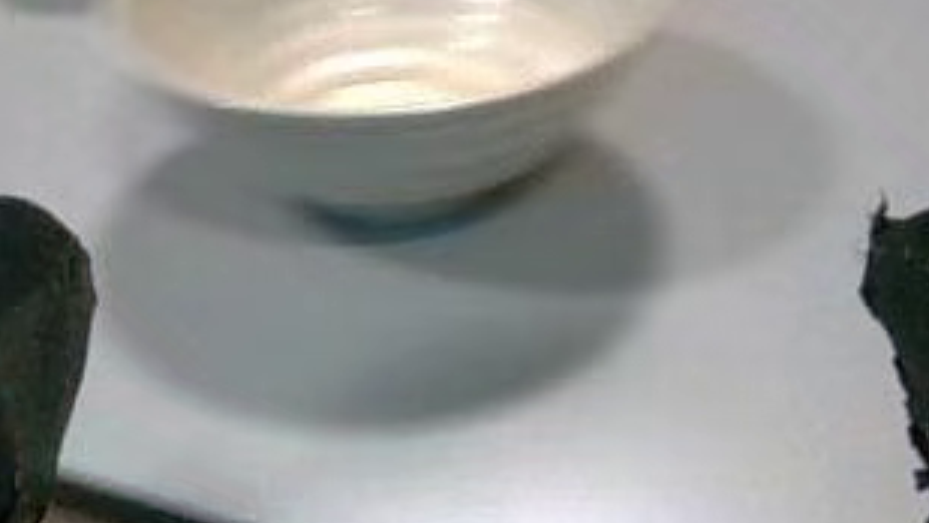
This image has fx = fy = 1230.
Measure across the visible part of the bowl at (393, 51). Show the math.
Physical span ≈ 13.8 cm
Edges: (121, 51), (641, 51)
Span in the image = 641 - 121 = 520 px
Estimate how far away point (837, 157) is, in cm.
34.7
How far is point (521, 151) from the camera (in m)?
0.33
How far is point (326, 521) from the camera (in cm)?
25.5
